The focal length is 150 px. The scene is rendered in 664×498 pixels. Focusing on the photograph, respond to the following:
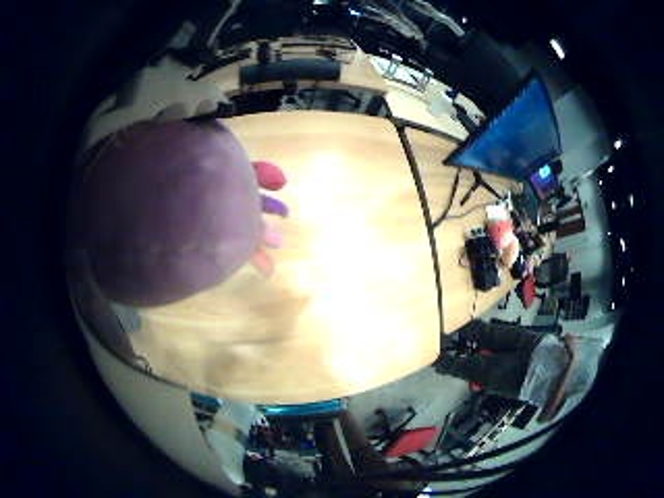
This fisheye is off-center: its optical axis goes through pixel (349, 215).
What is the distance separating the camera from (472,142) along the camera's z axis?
0.904 feet

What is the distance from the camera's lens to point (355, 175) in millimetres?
366

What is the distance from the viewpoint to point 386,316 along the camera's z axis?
306 mm

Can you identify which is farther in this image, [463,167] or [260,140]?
[463,167]

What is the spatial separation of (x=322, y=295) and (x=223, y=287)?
204mm

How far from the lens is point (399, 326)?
306 mm

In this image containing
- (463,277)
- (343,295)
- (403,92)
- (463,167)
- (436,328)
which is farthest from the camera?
(403,92)

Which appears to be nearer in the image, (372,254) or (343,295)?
(343,295)

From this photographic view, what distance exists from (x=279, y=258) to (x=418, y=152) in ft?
1.85

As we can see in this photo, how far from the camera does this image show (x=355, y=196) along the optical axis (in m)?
0.35

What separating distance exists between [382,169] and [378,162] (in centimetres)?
2.1

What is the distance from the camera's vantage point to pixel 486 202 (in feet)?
1.84

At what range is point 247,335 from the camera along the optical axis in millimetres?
236

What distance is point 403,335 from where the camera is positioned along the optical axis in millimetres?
303

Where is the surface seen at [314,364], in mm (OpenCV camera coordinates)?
(-64, 276, 250)

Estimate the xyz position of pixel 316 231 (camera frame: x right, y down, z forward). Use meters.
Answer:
(-0.060, 0.006, 0.315)

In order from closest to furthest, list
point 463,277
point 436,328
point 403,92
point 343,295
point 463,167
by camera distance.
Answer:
point 343,295 → point 436,328 → point 463,167 → point 463,277 → point 403,92

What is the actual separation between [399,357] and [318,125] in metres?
0.63

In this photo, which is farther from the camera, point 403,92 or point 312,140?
point 403,92

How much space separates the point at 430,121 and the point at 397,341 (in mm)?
865

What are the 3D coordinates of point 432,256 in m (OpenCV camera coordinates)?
(0.271, 0.086, 0.444)

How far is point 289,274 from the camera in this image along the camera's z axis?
28.4 centimetres

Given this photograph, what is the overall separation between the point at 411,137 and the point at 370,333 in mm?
647
